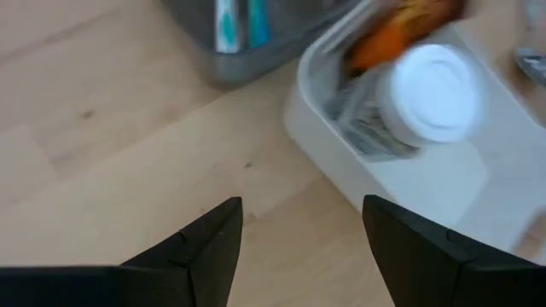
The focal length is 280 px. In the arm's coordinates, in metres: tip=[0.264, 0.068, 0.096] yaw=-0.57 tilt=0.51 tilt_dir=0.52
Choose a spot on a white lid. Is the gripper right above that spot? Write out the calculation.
White lid: pixel (435, 97)
Where the gripper would land: (254, 194)
Gap right in the image: about 0.062 m
Gap up in the image: about 0.047 m
Image right, in the arm's axes = (cos(yaw), sin(yaw)) = (cos(-0.57), sin(-0.57)) = (0.842, -0.540)
Image up, in the arm's axes = (-sin(yaw), cos(yaw)) = (0.540, 0.842)
Move = gap right * image right + gap up * image up = 0.062 * (0.842, -0.540) + 0.047 * (0.540, 0.842) = (0.078, 0.006) m
Target = tip + move = (0.264, 0.068) + (0.078, 0.006) = (0.342, 0.074) m
Length of the move = sqrt(0.078^2 + 0.006^2) = 0.078 m
Lined up (within 0.02 m)? 0.078 >= 0.02, so no
